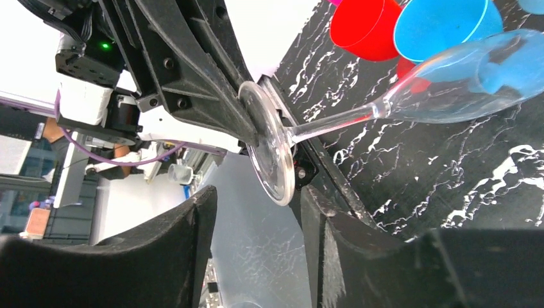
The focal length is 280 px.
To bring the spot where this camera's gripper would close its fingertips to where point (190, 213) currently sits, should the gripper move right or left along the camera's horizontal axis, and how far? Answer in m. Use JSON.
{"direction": "left", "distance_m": 0.021}

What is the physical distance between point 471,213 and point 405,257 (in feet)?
1.266

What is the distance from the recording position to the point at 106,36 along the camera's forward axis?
0.258m

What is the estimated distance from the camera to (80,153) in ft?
2.868

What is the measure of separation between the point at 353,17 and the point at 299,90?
308 mm

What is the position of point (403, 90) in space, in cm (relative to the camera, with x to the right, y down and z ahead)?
(8.1, -4.1, 17.1)

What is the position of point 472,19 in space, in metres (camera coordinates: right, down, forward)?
(0.217, -0.149, 0.298)

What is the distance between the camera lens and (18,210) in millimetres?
2358

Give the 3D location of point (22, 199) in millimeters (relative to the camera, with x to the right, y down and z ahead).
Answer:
(-2207, 379, 2424)

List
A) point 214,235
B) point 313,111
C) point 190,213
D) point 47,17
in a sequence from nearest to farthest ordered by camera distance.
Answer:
point 190,213 < point 47,17 < point 313,111 < point 214,235

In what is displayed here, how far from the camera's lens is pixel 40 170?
8.804 ft

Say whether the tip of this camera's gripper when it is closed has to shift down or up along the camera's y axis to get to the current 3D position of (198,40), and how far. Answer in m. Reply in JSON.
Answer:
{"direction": "up", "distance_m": 0.089}

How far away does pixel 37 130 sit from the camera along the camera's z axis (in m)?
0.809

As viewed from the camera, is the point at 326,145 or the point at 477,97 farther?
the point at 326,145

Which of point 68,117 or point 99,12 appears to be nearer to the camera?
point 99,12

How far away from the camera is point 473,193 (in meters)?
0.350

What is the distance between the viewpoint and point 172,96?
19.5 cm

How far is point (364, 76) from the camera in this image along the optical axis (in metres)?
0.529

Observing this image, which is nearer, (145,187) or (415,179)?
(415,179)

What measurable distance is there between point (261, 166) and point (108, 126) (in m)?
0.420

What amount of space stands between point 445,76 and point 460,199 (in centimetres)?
26.2

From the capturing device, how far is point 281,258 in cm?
61.2

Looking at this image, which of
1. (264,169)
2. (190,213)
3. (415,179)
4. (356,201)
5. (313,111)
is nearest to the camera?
(190,213)

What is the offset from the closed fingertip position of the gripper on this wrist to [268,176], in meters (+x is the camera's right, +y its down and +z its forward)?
(0.006, -0.006, 0.012)

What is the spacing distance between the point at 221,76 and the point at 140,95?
0.076 meters

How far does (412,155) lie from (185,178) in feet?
2.867

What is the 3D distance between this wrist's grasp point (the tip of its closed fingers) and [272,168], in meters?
0.014
